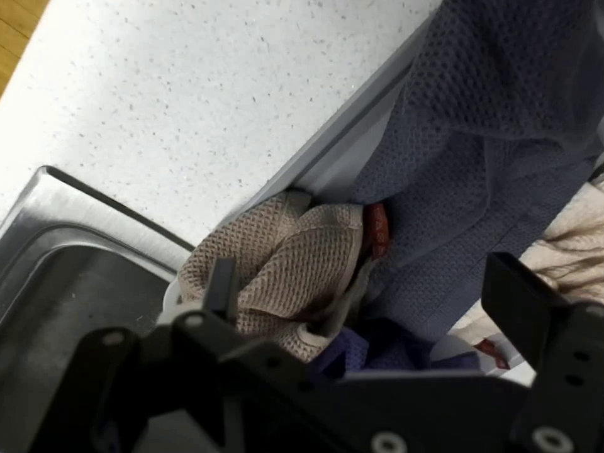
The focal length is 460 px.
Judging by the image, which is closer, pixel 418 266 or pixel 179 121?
pixel 179 121

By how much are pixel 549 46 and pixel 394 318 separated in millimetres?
223

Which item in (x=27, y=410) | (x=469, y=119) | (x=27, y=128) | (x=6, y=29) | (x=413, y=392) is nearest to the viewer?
(x=413, y=392)

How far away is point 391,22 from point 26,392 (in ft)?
2.077

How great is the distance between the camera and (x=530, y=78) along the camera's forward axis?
0.250 metres

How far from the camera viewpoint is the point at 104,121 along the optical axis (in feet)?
1.039

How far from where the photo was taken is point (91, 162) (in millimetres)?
333

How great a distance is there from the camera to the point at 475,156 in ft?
1.061

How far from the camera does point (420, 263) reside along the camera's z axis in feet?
1.213

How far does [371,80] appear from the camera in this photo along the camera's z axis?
12.16 inches

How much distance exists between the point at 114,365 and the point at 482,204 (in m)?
0.294

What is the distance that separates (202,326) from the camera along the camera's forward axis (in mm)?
109

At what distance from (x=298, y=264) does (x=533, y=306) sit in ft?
0.603

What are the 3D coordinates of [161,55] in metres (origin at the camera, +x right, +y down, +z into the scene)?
(-0.092, -0.112, 0.295)

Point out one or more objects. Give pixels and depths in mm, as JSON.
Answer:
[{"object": "sink", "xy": [75, 302], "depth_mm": 431}]

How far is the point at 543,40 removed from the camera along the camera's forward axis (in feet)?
0.793

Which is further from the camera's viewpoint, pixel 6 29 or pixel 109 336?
pixel 6 29

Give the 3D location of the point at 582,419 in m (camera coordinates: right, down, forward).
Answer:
(0.045, 0.031, 0.077)
